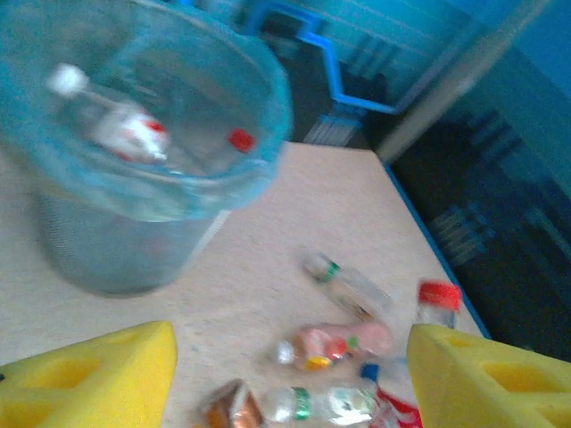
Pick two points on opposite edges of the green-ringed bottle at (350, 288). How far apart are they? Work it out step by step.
Actual size ≈ 6.9 cm
Endpoints: (338, 305), (361, 274)
Apparent size = sqrt((361 - 338)^2 + (305 - 274)^2) = 39 px
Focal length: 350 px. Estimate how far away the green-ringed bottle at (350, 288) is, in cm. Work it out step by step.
Depth = focal length * actual size / apparent size = 350 * 6.9 / 39 = 61.9 cm
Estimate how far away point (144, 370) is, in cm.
7.6
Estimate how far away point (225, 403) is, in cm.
39.8
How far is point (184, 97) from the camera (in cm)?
47.1
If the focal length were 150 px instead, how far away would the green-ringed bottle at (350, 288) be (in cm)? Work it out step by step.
Depth = focal length * actual size / apparent size = 150 * 6.9 / 39 = 26.5 cm
